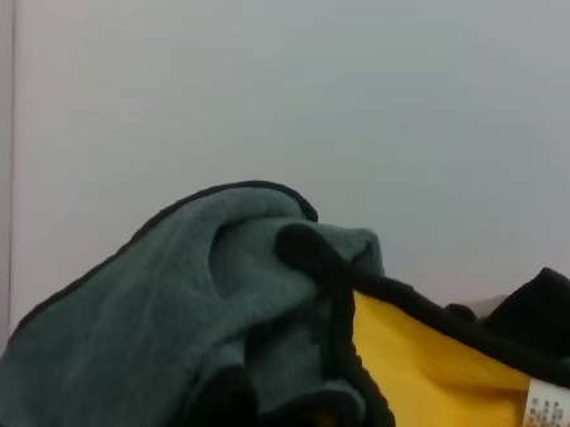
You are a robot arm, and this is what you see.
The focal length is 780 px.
Which one is farther, camera-wise: the small white label near column 556, row 416 or the surface at column 449, row 45? the surface at column 449, row 45
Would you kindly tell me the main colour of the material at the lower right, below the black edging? Bright yellow
I'd like the distance from the camera to the surface at column 389, row 181. No need to be exact. 52 cm
From where this photo was taken, how far away is the towel near column 208, row 346? No need to be exact. 26 cm
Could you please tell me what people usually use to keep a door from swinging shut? A doorstop
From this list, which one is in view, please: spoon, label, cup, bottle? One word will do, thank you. Label
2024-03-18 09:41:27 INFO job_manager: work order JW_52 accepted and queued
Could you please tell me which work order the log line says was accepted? The work order accepted was JW_52.
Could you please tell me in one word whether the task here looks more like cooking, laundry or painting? Laundry
